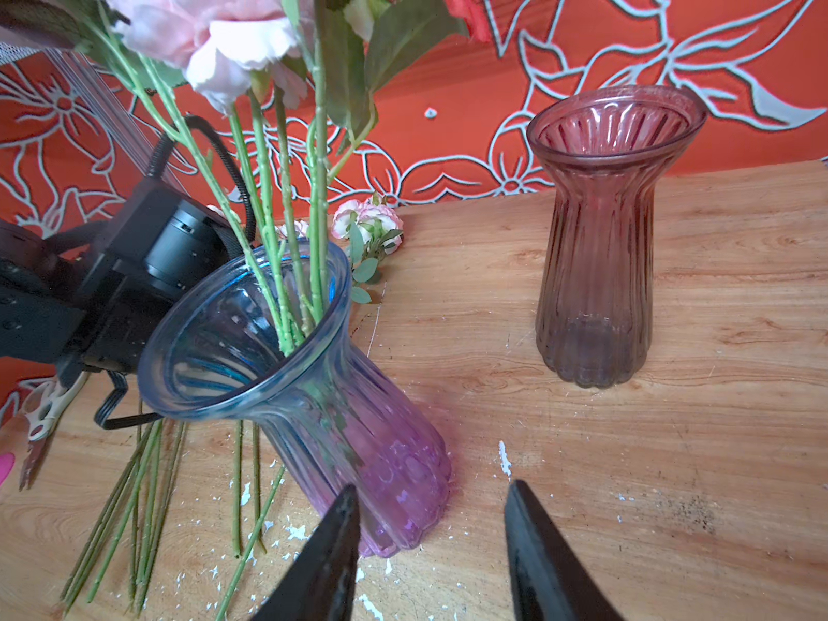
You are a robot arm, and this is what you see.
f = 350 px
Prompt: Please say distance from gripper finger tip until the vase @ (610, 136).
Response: Approximately 25.8cm.

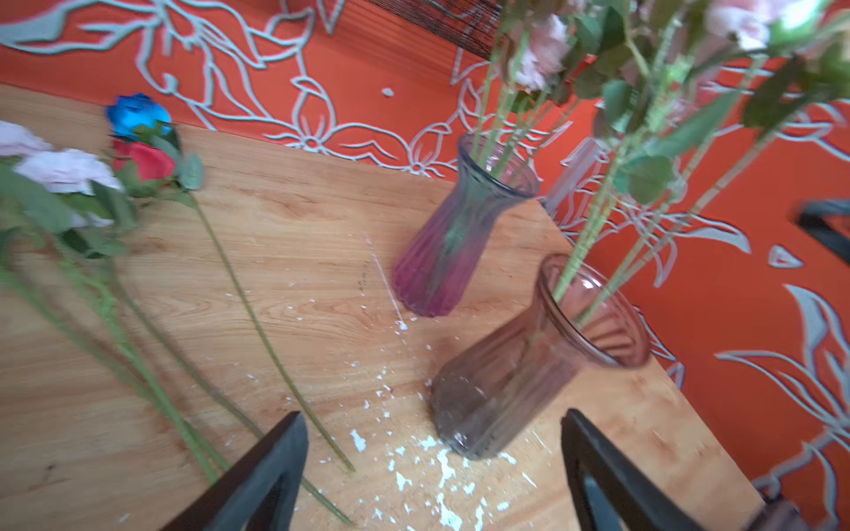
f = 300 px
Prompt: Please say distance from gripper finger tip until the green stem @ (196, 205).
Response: Approximately 43.7cm.

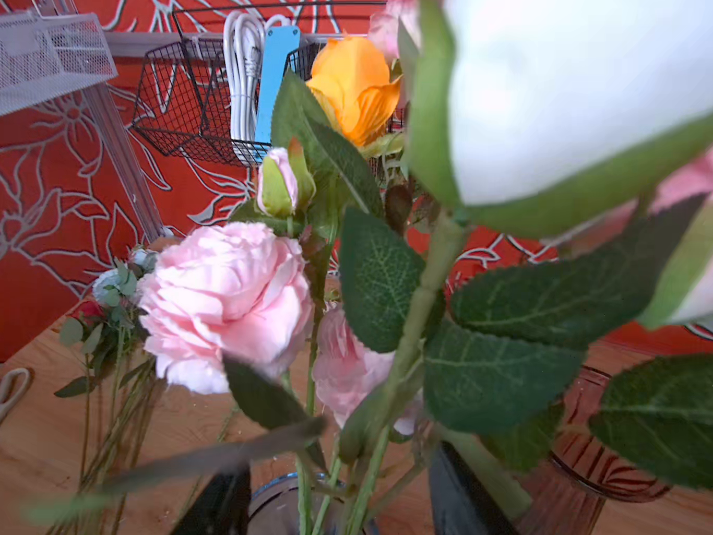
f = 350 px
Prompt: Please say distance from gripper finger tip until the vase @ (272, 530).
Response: Approximately 18.6cm.

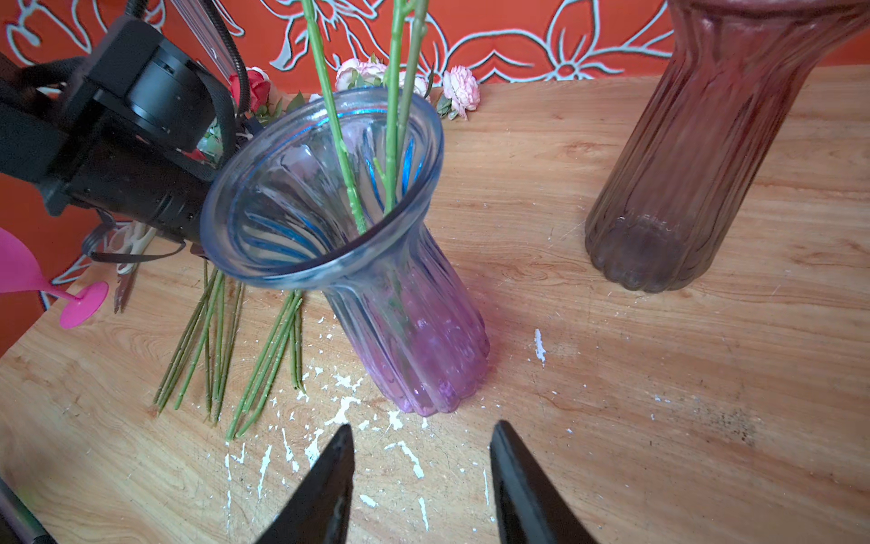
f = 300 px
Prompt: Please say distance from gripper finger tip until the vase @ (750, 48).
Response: Approximately 20.8cm.

